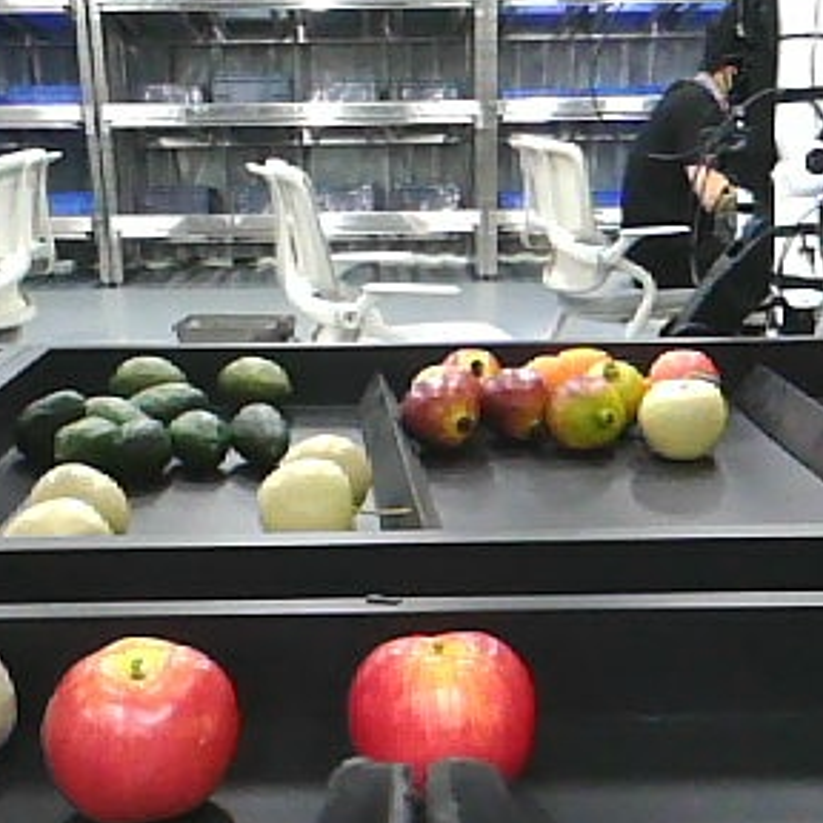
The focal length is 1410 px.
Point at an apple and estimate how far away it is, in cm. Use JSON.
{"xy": [144, 721], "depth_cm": 68.8}
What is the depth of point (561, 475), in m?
1.31
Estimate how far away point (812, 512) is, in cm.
120.4
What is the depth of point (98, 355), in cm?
158.8
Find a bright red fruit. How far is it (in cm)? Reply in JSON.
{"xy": [435, 698], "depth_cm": 70.2}
